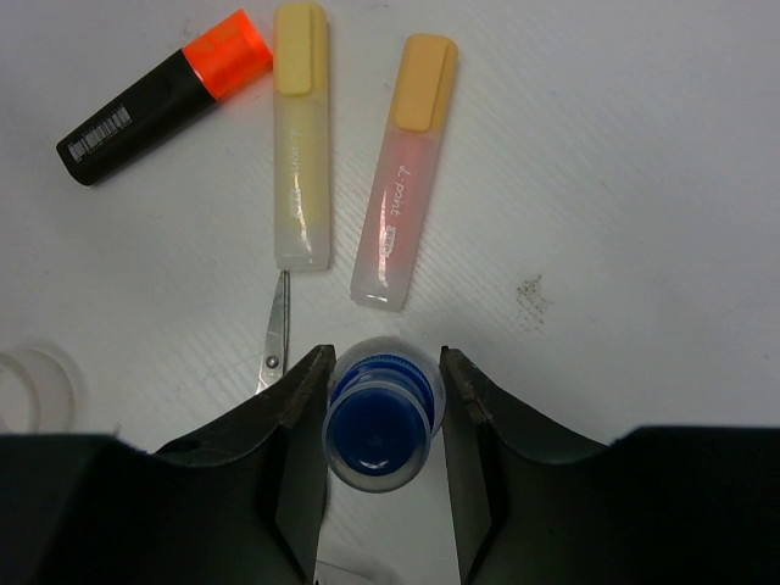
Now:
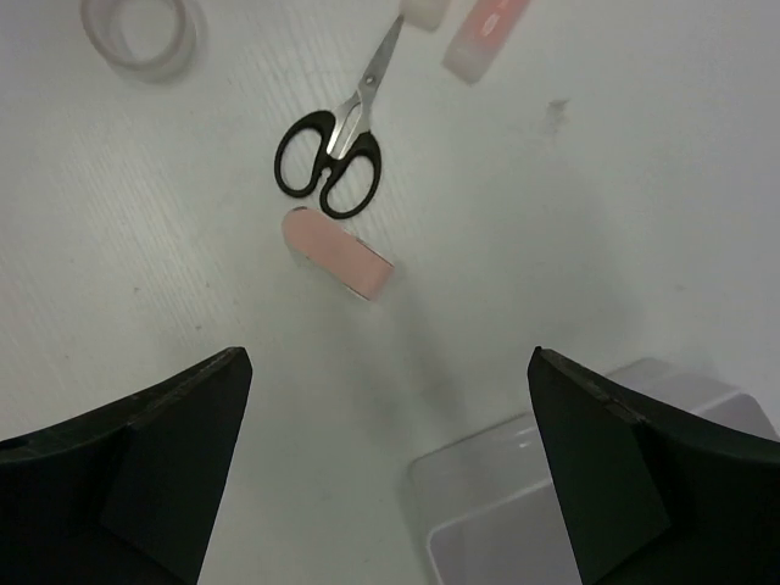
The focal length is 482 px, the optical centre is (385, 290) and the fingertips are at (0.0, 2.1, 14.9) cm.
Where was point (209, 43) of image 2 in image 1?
[86, 393]
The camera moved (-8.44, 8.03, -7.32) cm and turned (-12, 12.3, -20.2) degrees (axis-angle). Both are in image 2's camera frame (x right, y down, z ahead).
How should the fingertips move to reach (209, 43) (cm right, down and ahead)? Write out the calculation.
In image 1: (86, 393)
Lens distortion: small
Corrected for the turn = (86, 393) rotated by (12, -12.3, 20.2) degrees = (-84, 152)
Parallax in x = -84 - 209 = -293 px
Pixels from centre = -84 - 385 = -469 px
Depth = (focal length × move right - pixels from centre × move ahead) / parallax = (482 × (-8.44) - (-469) × (-7.32)) / (-293) = (-4068.08 - 3433.08) / (-293) = -7501.16 / (-293) = 25.6 cm
Right of the camera ≈ -9.5 cm
Down from the camera ≈ -13.3 cm
From the fingertips = (right, down, depth) - fingertips = (-9.5, -13.3, 25.6) - (0.0, 2.1, 14.9) = (-9.5, -15.4, 10.7) cm
Between the fingers? no
